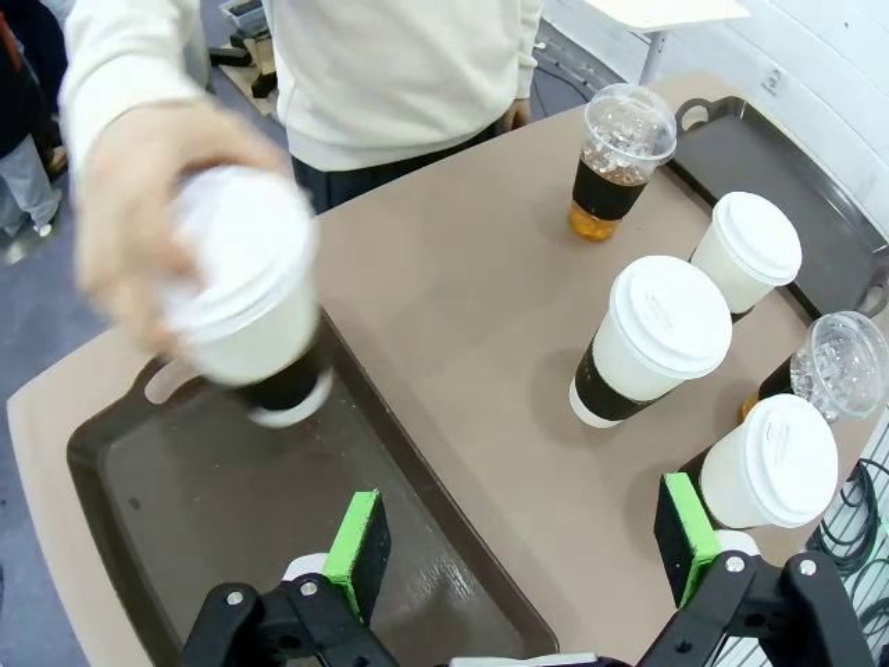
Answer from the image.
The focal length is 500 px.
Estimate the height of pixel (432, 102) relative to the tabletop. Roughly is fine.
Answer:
roughly 4 cm
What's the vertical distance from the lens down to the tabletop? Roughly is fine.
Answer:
roughly 42 cm
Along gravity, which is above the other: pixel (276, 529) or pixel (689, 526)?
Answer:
pixel (689, 526)
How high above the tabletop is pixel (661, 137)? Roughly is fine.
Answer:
roughly 16 cm
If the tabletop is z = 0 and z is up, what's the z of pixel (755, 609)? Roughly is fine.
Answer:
roughly 33 cm
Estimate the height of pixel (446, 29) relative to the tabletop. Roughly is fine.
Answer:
roughly 14 cm
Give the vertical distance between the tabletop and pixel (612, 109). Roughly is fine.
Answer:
roughly 16 cm
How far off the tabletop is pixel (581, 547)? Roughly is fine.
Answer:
roughly 0 cm
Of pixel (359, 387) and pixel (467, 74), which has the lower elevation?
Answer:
pixel (359, 387)
